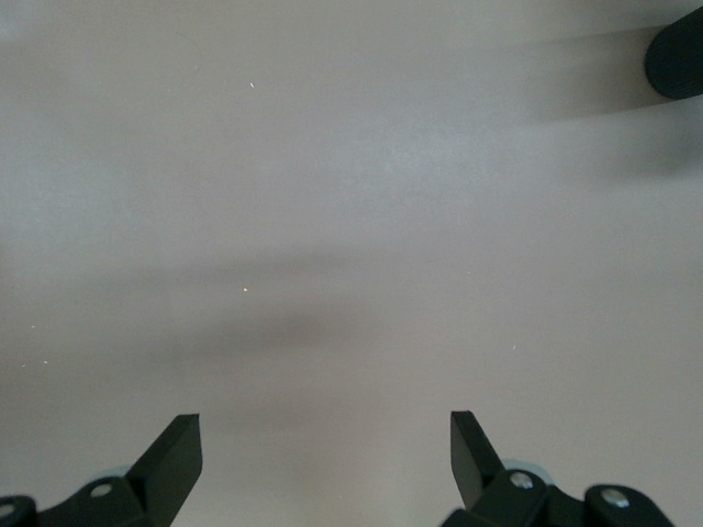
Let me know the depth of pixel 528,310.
0.599 m
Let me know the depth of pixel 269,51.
0.549 m
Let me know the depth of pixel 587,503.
0.099 m
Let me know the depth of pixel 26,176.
0.575 m
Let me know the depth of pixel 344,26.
0.545 m
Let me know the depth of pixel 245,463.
0.638 m
